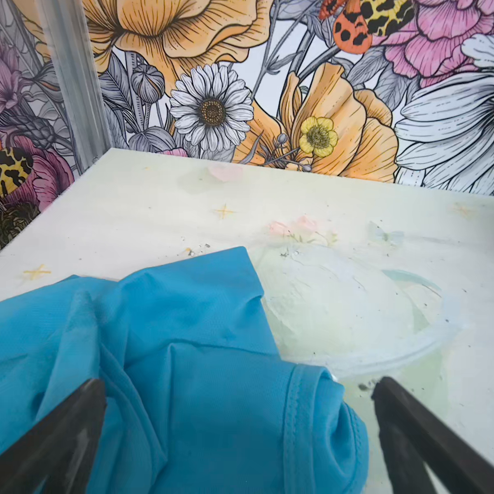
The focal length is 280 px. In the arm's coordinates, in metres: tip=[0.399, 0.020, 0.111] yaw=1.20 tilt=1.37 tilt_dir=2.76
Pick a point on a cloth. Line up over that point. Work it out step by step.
Cloth: at (223, 419)
Where the gripper would land: (228, 465)
Error right in the picture ≈ -0.003 m
Error up in the picture ≈ 0.017 m
Picture right, in the arm's axes = (cos(yaw), sin(yaw)) = (cos(1.20), sin(1.20)) = (0.362, 0.932)
Picture up, in the arm's axes = (-sin(yaw), cos(yaw)) = (-0.932, 0.362)
Move = error right × picture right + error up × picture up = -0.003 × (0.362, 0.932) + 0.017 × (-0.932, 0.362) = (-0.017, 0.003) m
Goal = tip + move = (0.399, 0.020) + (-0.017, 0.003) = (0.382, 0.023) m
Length of the move = √((-0.017)² + 0.003²) = 0.017 m
Already lined up (within 0.02 m)? 0.017 < 0.02, so yes
